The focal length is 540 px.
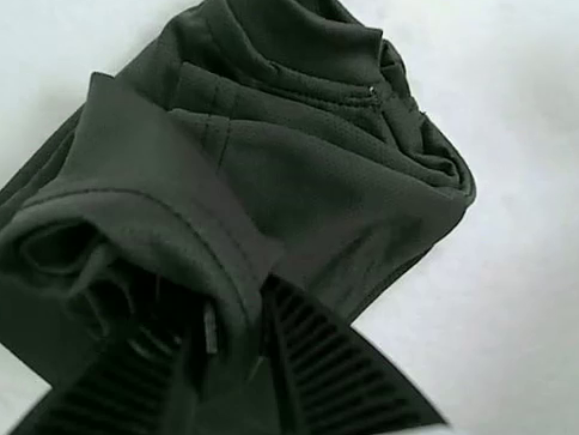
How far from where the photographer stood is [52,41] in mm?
190

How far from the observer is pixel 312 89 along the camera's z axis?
0.18m

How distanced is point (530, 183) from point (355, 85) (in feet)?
0.25

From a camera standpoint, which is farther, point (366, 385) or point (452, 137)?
point (452, 137)

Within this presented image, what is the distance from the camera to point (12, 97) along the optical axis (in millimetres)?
194

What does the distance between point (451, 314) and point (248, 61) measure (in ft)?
0.40

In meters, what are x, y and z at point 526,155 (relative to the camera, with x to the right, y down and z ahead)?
(0.086, -0.023, 0.200)

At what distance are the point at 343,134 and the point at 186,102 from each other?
5.3 centimetres

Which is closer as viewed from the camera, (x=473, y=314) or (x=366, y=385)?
(x=366, y=385)

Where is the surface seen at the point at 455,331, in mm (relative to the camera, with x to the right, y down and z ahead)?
(65, 44, 216)

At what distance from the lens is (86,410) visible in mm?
84

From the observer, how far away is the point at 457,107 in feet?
0.64

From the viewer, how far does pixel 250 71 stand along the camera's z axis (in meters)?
0.18

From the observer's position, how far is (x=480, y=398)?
0.22m

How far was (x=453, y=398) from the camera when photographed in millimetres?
222

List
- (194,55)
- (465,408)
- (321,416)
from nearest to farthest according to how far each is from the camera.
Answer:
(321,416)
(194,55)
(465,408)

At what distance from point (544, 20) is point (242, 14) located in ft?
0.34

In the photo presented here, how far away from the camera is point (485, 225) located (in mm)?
206

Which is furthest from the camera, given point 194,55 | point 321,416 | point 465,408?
point 465,408

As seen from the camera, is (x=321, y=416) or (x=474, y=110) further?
(x=474, y=110)

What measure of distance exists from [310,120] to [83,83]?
0.278 feet

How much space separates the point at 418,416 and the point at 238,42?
12.9cm

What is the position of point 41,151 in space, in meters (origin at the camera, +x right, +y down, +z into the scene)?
(-0.089, -0.024, 0.190)
